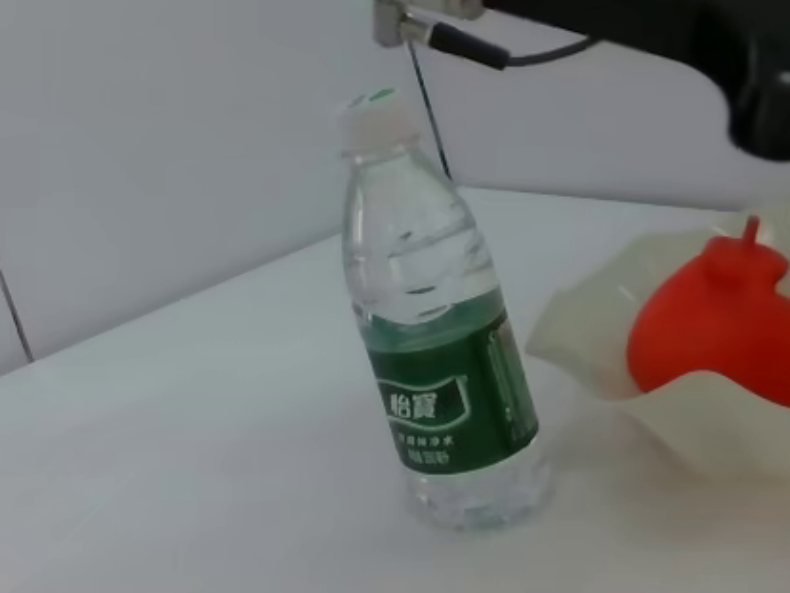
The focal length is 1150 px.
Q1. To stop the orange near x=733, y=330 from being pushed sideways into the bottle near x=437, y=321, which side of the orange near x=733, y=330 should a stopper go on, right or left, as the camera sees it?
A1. left

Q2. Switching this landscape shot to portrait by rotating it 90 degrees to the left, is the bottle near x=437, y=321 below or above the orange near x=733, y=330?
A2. below

